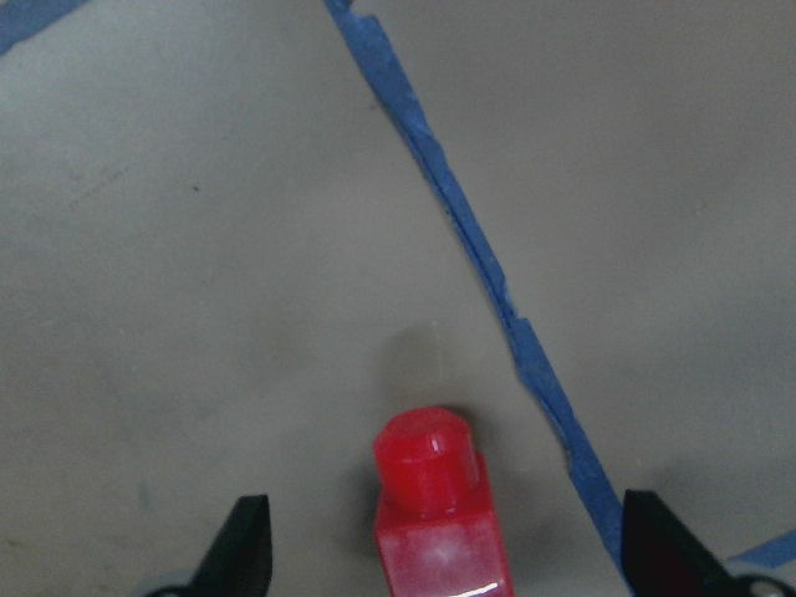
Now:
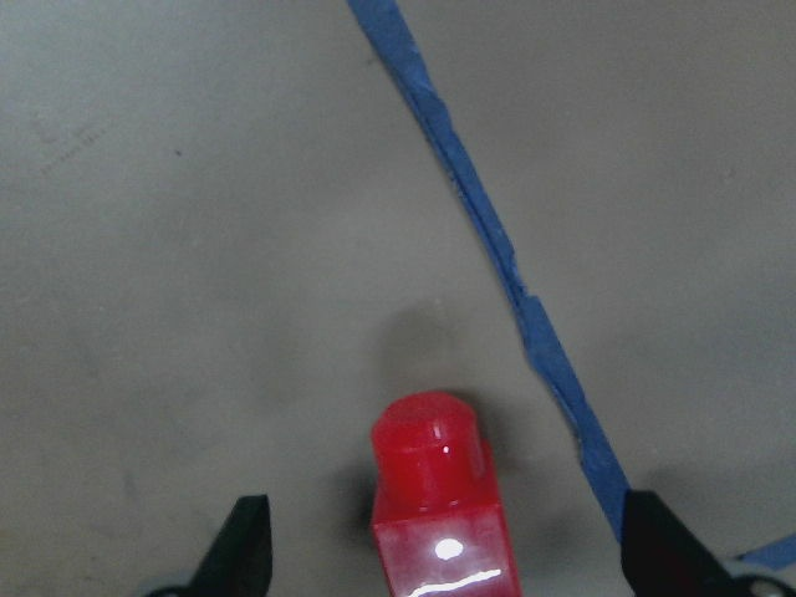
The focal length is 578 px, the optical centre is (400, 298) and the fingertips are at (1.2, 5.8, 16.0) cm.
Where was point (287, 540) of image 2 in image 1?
[295, 546]
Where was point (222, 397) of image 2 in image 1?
[232, 413]
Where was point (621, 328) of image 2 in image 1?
[605, 348]
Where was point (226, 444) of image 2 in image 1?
[237, 457]
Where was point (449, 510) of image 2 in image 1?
[446, 517]
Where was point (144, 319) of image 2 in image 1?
[161, 341]
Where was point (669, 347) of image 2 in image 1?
[651, 365]
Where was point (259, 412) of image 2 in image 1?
[267, 426]
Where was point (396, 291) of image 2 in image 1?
[396, 314]
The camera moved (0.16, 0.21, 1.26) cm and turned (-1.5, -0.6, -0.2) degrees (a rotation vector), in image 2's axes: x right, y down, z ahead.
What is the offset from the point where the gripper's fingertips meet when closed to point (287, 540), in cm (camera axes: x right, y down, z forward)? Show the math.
Same point in image 1: (295, 546)
Lens distortion: small, but there's too little parallax to triangulate reliably
Estimated depth: about 17.3 cm
Right of the camera = (x - centre x) * depth / focal length = (287 - 400) * 17.3 / 578 = -3.4 cm
Down from the camera = (y - centre y) * depth / focal length = (540 - 298) * 17.3 / 578 = 7.2 cm
From the fingertips = (right, down, depth) - fingertips = (-3.4, 7.2, 17.3) - (1.2, 5.8, 16.0) = (-4.6, 1.4, 1.3) cm
Would closing now pinch that exact spot? maybe
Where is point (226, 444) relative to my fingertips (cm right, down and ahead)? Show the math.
Same point in image 1: (237, 457)
Lens distortion: small
With the camera's turn undone = (237, 457) rotated by (1.5, 0.6, 0.2) degrees = (244, 440)
Parallax in x = 244 - 226 = 18 px
Pixels from centre = 244 - 400 = -156 px
Depth = (focal length * move right - pixels from centre * move ahead) / parallax = (578 * 0.16 - (-156) * 1.26) / 18 = (92.48 - (-196.56)) / 18 = 289.04 / 18 = 16.1 cm
Right of the camera = (x - centre x) * depth / focal length = (226 - 400) * 16.1 / 578 = -4.8 cm
Down from the camera = (y - centre y) * depth / focal length = (444 - 298) * 16.1 / 578 = 4.1 cm
From the fingertips = (right, down, depth) - fingertips = (-4.8, 4.1, 16.1) - (1.2, 5.8, 16.0) = (-6.0, -1.7, 0.1) cm
Would closing now pinch that exact spot? no
